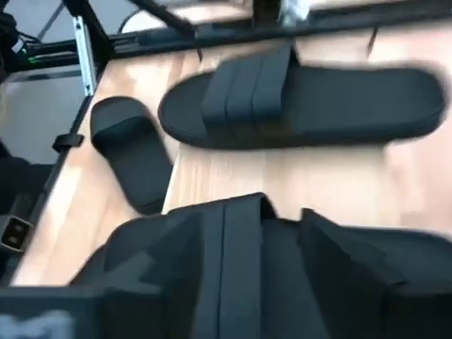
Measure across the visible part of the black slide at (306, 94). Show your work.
Physical size ≈ 25.5 cm
Endpoints: (161, 101), (442, 89)
Apparent size = √((442 - 161)² + (101 - 89)²) = 281 px
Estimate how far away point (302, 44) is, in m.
0.593
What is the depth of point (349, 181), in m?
0.266
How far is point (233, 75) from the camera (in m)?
0.277
